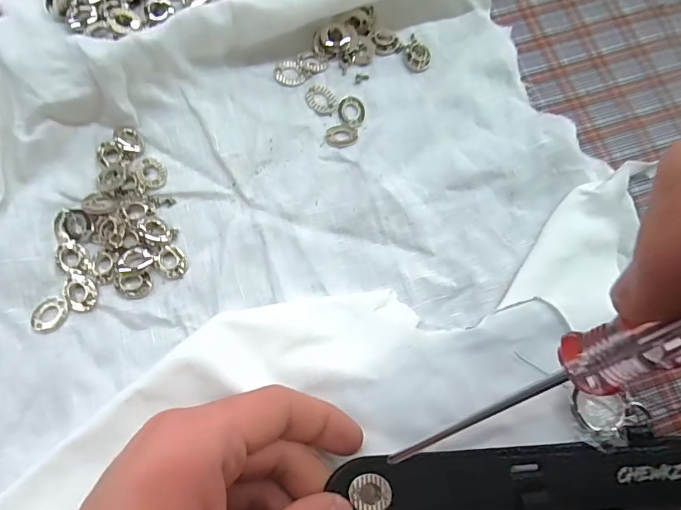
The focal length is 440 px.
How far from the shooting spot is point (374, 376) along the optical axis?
0.648 feet

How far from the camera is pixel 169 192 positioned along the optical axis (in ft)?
0.71

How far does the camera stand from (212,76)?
23.0 cm

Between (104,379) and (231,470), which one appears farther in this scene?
(104,379)

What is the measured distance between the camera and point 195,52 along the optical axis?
0.718ft

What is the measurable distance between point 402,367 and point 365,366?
0.054 feet

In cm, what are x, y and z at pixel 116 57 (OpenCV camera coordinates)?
(-10.1, -9.0, 19.5)

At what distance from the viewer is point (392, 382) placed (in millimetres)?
198

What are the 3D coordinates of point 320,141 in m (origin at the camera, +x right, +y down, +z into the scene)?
(-0.011, -0.058, 0.228)

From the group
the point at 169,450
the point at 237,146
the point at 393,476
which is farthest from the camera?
the point at 237,146

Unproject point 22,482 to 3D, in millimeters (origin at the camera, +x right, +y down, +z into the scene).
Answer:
(-129, 93, 172)

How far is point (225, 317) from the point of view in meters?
0.19

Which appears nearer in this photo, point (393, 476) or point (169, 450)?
point (169, 450)

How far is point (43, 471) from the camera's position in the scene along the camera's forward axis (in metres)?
0.17

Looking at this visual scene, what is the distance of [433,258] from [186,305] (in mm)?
119

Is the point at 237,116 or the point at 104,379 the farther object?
the point at 237,116

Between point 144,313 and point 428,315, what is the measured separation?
0.13 m

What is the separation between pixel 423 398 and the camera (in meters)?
0.20

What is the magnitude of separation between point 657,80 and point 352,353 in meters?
0.23

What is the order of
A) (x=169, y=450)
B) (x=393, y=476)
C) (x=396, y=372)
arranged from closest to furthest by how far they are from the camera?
(x=169, y=450) → (x=393, y=476) → (x=396, y=372)

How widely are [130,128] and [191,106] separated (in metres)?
0.03

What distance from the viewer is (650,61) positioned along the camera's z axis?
0.26 m

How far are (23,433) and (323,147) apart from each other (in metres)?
0.19
